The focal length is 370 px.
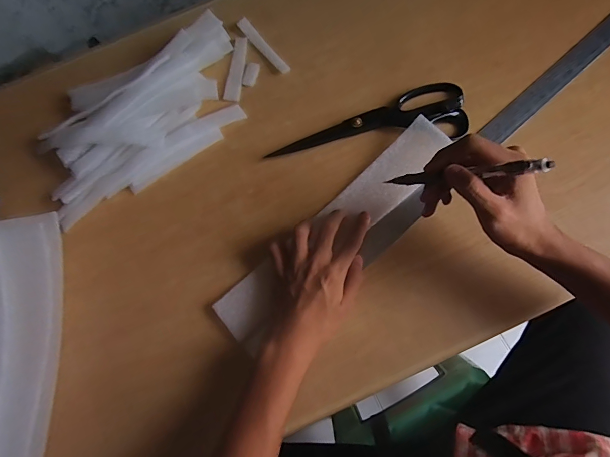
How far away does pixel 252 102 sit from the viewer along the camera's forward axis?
1.597 ft

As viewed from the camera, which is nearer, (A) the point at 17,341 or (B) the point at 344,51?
(A) the point at 17,341

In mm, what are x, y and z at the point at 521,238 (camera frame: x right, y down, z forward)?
(180, 9, 291)

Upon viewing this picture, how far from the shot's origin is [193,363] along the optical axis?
403 mm

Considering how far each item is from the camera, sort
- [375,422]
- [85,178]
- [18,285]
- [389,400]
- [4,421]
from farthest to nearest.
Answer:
[389,400] > [375,422] > [85,178] > [18,285] > [4,421]

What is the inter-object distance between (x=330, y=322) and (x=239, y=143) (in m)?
0.254

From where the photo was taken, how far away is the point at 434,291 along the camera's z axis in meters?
0.379

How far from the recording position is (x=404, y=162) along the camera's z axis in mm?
415

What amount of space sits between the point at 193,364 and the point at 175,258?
0.119m

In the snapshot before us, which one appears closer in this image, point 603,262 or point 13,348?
point 603,262

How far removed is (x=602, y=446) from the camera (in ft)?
1.207

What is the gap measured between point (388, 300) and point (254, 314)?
14.3 cm

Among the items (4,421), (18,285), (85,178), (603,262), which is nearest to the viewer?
(603,262)

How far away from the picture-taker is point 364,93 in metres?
0.469

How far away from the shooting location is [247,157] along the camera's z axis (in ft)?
1.519

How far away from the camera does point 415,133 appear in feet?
1.351

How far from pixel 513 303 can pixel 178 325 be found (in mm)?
357

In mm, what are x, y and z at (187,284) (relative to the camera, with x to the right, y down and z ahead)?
(-130, 63, 424)

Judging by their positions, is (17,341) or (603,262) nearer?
(603,262)

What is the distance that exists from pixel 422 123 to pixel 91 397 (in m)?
0.458

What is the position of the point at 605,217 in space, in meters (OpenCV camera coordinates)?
(0.324, -0.012, 0.372)

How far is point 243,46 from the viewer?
1.690 feet

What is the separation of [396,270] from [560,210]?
0.192 meters
